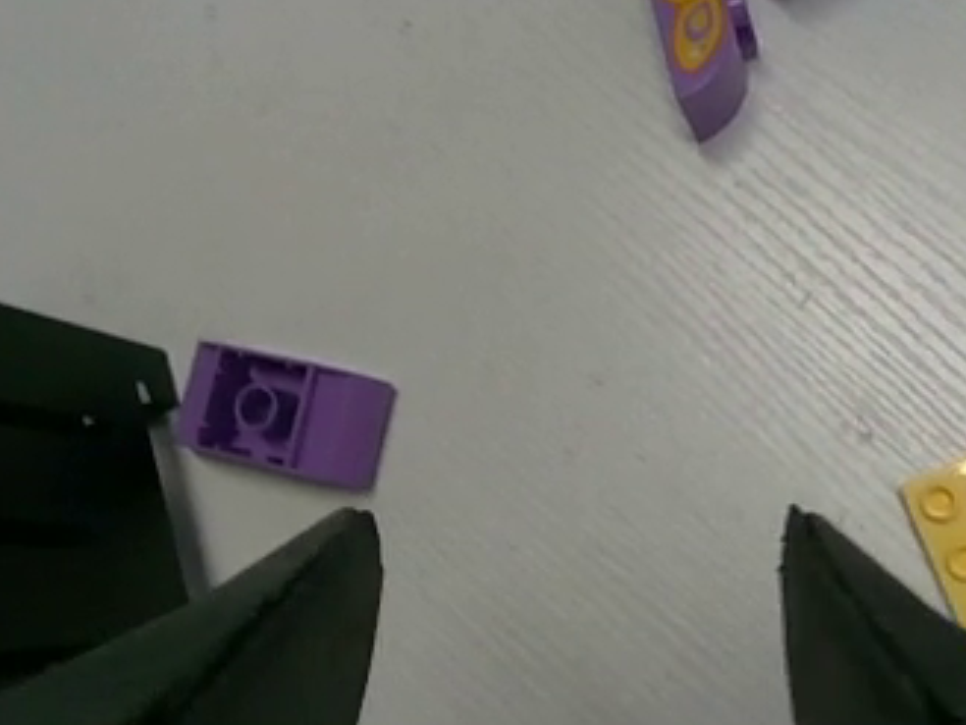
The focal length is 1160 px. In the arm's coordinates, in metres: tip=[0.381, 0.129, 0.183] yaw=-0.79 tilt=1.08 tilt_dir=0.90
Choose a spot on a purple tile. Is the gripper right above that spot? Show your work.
Purple tile: at (284, 417)
Going straight down, the gripper lands at: (743, 582)
Gap right in the picture: about -0.128 m
Gap up in the picture: about 0.045 m
Picture right, in the arm's axes = (cos(yaw), sin(yaw)) = (cos(-0.79), sin(-0.79)) = (0.704, -0.710)
Picture up, in the arm's axes = (-sin(yaw), cos(yaw)) = (0.710, 0.704)
Move = gap right * picture right + gap up * picture up = -0.128 * (0.704, -0.710) + 0.045 * (0.710, 0.704) = (-0.058, 0.123) m
New position = tip + move = (0.381, 0.129) + (-0.058, 0.123) = (0.323, 0.252) m
Length of the move = sqrt((-0.058)^2 + 0.123^2) = 0.136 m
Lined up (within 0.02 m)? 0.136 >= 0.02, so no
